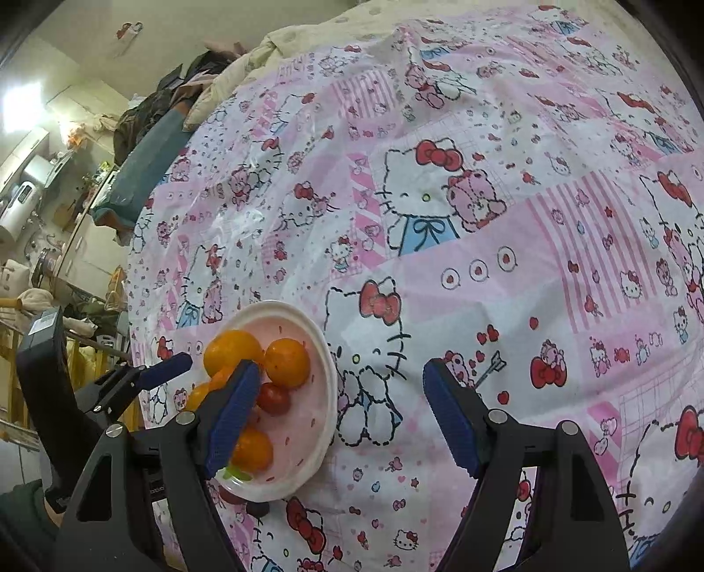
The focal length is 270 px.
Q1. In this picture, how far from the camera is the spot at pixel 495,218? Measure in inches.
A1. 6.9 inches.

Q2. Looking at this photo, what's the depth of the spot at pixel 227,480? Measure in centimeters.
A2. 19.9 centimeters.

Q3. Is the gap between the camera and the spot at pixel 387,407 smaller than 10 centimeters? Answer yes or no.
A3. No.

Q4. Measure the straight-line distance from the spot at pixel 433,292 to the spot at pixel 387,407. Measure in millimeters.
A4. 89 millimeters.

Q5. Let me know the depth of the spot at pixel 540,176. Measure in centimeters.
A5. 14.7 centimeters.

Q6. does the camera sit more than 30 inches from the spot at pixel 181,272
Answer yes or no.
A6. No.

